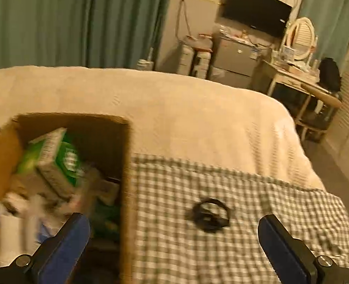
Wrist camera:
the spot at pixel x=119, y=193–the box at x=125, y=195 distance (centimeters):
15.0
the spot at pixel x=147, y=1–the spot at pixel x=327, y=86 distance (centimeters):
219.0
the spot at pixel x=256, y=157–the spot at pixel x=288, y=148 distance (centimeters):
15.1
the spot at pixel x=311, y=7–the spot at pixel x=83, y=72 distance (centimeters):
251.2
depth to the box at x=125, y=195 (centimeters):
22.6
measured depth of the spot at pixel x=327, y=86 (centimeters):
199.7
